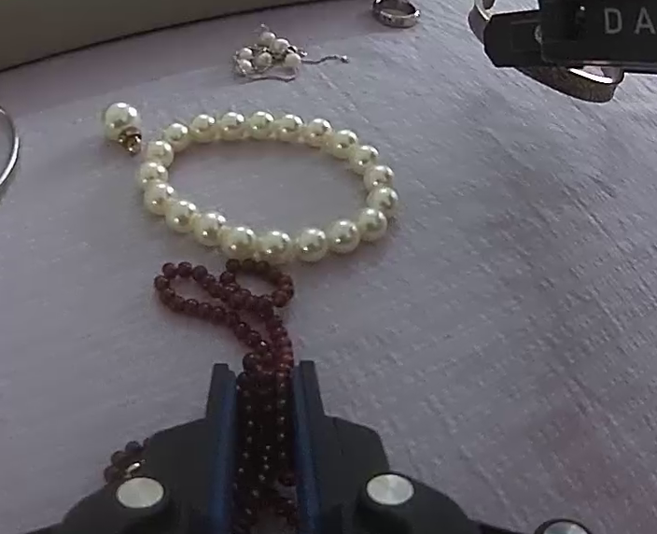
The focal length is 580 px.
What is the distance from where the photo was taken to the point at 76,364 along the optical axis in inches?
5.06

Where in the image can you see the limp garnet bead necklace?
(256,370)

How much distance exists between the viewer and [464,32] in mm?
249

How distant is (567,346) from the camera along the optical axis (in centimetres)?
15.0

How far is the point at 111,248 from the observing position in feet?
0.495

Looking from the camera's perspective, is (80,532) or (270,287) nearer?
(80,532)

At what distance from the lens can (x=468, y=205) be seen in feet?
0.582

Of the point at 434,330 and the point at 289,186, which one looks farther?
the point at 289,186

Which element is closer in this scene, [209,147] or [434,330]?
[434,330]

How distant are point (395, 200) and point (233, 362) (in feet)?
0.229

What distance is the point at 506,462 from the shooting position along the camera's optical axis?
0.128 m

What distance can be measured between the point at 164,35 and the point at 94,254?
117 mm

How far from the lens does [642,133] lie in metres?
0.221

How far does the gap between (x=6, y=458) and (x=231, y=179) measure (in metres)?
0.103

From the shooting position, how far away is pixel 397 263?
16.0 cm

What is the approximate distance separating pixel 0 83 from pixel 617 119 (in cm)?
25.9

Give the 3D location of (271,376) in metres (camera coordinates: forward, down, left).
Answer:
(0.130, 0.025, 0.013)

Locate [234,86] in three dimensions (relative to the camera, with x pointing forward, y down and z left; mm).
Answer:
(202, -66, 34)
